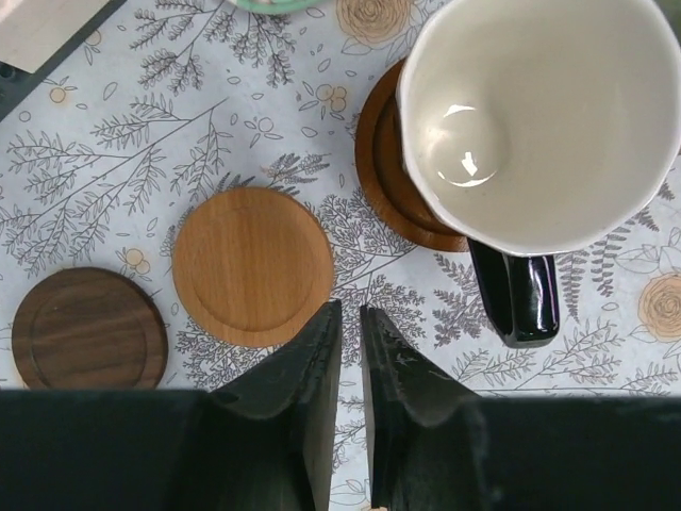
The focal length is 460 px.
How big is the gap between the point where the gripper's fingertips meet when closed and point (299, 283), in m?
0.111

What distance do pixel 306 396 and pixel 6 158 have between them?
0.274 meters

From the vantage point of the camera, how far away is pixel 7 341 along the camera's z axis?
0.276 metres

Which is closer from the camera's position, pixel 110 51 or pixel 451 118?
pixel 451 118

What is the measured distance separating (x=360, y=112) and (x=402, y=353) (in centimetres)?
18.2

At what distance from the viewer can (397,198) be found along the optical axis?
0.800 ft

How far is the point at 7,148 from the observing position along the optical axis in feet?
0.863

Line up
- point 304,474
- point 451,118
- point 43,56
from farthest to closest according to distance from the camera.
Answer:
point 43,56, point 451,118, point 304,474

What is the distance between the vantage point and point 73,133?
0.260 meters

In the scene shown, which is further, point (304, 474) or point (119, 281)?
point (119, 281)

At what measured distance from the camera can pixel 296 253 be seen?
255 millimetres

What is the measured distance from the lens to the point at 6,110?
258 mm

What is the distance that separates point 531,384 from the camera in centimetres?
26.3

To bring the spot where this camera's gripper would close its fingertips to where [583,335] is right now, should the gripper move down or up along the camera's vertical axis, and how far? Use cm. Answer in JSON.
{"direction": "down", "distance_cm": 2.6}

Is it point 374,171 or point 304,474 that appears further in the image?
point 374,171

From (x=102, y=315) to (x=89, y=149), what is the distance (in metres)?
0.094

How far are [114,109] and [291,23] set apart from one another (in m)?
0.108

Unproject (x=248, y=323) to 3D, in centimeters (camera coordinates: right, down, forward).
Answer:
(-5.2, 3.8, 26.1)

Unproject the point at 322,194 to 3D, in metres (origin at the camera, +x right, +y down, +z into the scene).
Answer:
(-0.010, -0.034, 0.257)

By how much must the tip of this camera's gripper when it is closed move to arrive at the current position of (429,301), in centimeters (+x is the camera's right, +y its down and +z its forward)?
(4.8, 0.6, 11.2)

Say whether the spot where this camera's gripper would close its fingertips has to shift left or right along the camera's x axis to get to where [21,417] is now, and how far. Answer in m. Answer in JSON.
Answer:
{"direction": "left", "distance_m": 0.026}

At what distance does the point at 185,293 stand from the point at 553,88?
20.7 cm

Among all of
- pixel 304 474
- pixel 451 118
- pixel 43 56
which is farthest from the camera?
pixel 43 56

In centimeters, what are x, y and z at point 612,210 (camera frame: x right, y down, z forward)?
(8.1, -1.3, 13.3)

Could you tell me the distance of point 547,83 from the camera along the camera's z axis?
160 millimetres

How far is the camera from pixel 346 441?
272 millimetres
